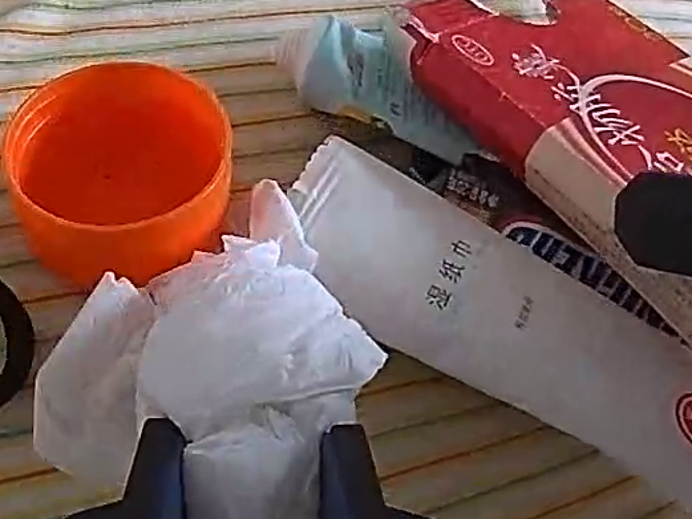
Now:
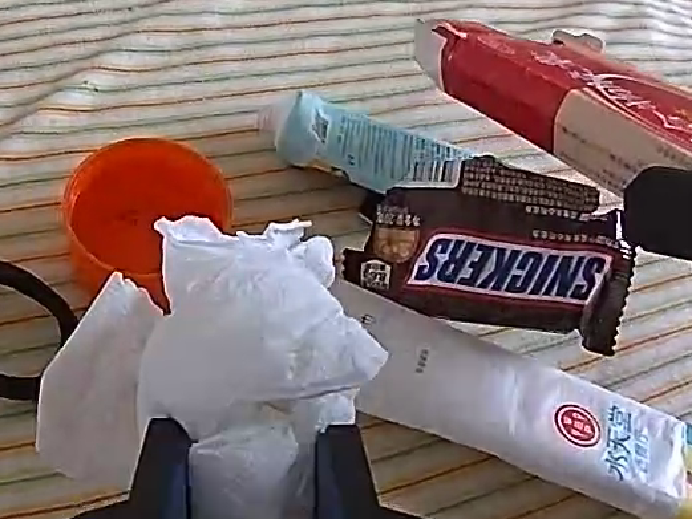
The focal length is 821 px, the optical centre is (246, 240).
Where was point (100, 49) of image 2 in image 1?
out of view
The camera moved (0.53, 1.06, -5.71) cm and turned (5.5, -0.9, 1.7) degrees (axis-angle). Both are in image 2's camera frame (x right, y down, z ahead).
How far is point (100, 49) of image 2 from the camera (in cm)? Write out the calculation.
Match in image 1: out of view, so can't triangulate
Depth by eye ≈ 27.8 cm
